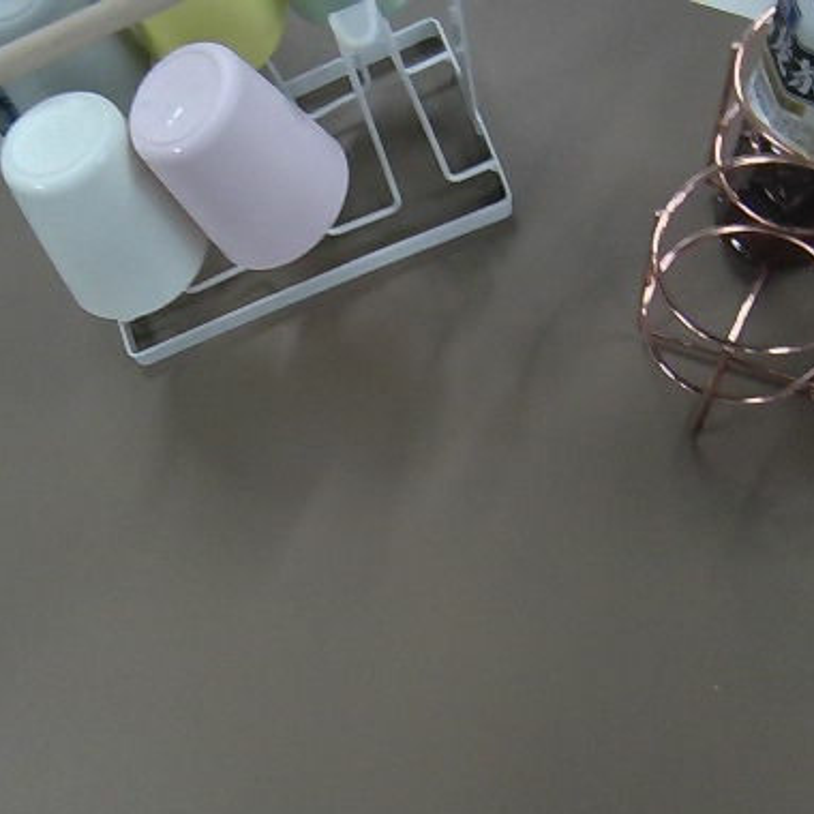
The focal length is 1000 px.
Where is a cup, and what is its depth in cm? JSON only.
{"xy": [258, 172], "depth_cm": 42.9}
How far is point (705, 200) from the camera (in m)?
0.518
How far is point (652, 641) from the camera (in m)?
0.473
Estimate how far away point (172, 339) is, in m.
0.563
